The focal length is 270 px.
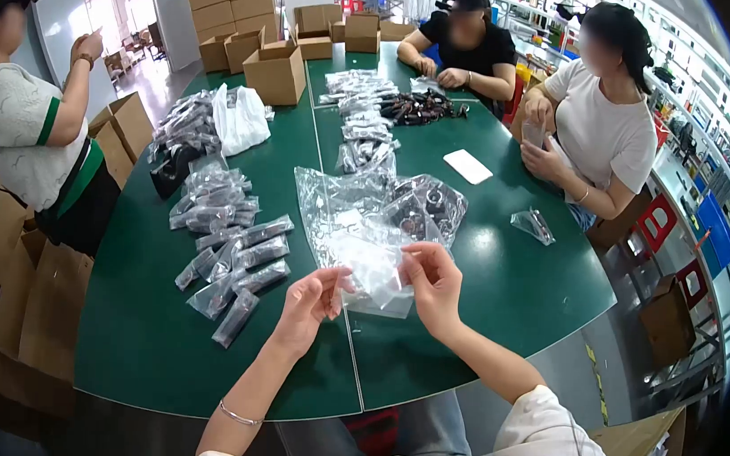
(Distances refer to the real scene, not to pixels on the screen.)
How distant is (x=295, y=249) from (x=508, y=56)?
1.11 meters

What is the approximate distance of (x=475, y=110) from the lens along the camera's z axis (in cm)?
78.5

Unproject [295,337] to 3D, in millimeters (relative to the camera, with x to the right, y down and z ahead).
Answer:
(-84, 135, 311)

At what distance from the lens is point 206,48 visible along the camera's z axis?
0.93m

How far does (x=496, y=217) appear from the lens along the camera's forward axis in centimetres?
53.0

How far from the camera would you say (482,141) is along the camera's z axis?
696mm

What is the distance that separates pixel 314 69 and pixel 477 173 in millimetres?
822

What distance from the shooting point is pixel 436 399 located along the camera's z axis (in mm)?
445

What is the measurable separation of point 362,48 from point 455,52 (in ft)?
1.46

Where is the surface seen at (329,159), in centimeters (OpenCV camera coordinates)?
(-8.2, -16.2, 62.6)

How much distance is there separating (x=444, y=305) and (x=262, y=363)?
9.26 inches

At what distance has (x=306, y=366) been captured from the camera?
362 millimetres

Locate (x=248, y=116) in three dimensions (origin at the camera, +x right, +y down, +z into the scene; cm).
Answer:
(-30.1, -29.5, 62.9)

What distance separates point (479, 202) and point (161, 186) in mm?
731

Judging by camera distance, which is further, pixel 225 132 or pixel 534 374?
pixel 225 132

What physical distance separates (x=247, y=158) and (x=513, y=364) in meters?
0.72

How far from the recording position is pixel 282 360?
0.30 meters

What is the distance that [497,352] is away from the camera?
0.30 meters

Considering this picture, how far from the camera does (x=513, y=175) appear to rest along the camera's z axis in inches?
24.42
